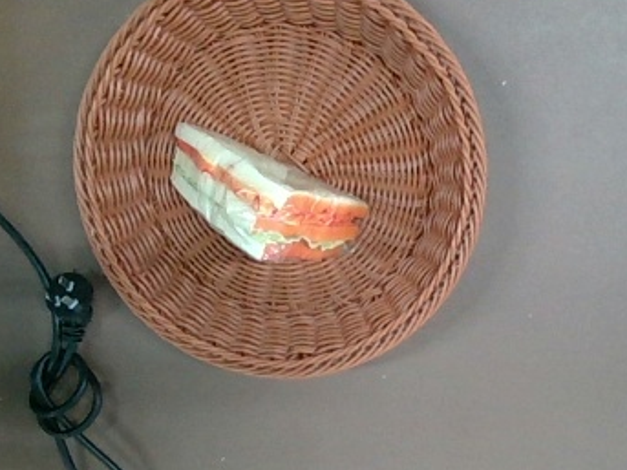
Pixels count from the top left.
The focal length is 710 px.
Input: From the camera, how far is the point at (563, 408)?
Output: 55.4 centimeters
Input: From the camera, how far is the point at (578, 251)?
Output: 53.5 centimeters
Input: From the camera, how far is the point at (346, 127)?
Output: 52.8 centimeters
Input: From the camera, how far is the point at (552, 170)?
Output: 52.9 centimeters
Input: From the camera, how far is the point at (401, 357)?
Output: 56.7 centimeters
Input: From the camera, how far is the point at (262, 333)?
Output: 55.0 centimeters
